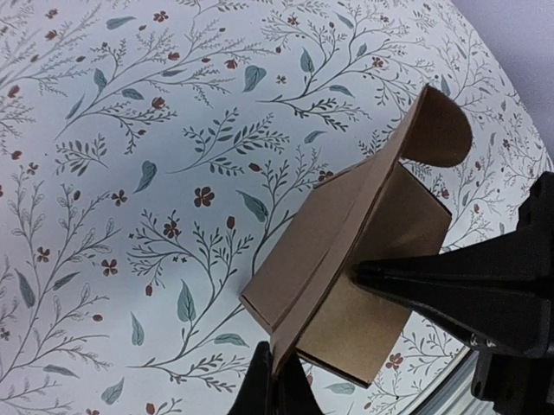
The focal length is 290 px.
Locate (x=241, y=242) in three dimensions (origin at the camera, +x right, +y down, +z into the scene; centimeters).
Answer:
(-2.5, 3.1, 22.7)

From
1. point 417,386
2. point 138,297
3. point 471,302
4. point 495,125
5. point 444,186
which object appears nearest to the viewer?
point 471,302

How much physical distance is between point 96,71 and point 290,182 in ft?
0.695

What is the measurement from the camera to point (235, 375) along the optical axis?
204 millimetres

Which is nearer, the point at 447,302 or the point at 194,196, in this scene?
the point at 447,302

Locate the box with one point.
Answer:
[346,260]

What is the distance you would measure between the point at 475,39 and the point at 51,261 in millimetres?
654

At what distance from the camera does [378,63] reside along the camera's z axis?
0.298 metres

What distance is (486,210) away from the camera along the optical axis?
0.971 ft

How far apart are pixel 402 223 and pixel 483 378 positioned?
0.090 m

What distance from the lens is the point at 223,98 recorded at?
0.247m

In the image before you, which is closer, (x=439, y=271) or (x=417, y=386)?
(x=439, y=271)

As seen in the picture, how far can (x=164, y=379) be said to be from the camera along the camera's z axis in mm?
191

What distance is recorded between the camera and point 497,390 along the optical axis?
0.298ft

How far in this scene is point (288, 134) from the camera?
253 mm

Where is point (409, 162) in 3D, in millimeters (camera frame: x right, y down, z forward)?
(139, -41, 279)

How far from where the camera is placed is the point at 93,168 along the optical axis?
8.28 inches

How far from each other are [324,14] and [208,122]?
201mm
